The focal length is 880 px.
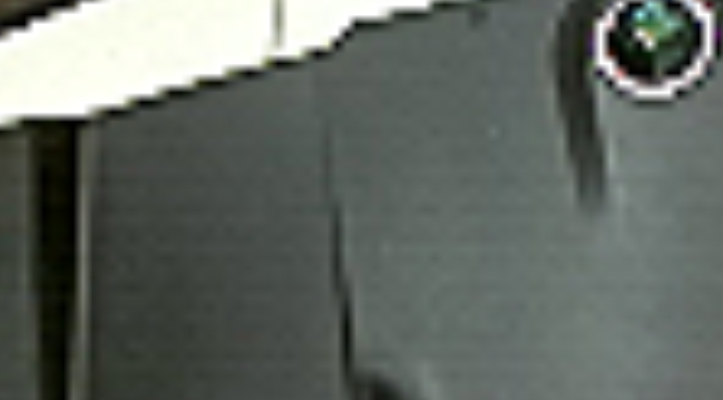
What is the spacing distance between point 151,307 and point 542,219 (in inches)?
9.25

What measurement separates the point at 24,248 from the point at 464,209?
0.26 meters

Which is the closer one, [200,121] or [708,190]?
[708,190]

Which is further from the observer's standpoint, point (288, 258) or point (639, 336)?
point (288, 258)

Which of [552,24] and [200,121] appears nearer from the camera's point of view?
[552,24]

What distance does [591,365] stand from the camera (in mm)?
393

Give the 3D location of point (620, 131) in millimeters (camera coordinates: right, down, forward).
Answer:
(122, -32, 410)

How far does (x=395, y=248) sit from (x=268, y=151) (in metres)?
0.11

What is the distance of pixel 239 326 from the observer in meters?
0.49

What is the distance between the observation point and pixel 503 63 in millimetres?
437

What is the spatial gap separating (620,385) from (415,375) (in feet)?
0.31

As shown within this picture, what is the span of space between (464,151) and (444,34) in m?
0.06

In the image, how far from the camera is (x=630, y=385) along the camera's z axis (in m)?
0.39

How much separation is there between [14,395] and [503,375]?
0.28 metres

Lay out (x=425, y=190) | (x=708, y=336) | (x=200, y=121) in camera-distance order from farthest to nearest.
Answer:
(x=200, y=121)
(x=425, y=190)
(x=708, y=336)

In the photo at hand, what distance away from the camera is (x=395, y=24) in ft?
1.51

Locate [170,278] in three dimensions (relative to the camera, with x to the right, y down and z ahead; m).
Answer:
(-0.109, 0.045, 0.515)

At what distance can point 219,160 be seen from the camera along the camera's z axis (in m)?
0.52

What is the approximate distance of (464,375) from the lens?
1.338 ft

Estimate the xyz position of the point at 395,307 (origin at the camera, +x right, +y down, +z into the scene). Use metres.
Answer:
(0.017, 0.052, 0.426)

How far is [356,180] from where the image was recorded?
1.474 ft

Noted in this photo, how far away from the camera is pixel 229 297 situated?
0.50 m

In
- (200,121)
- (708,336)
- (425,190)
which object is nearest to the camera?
(708,336)
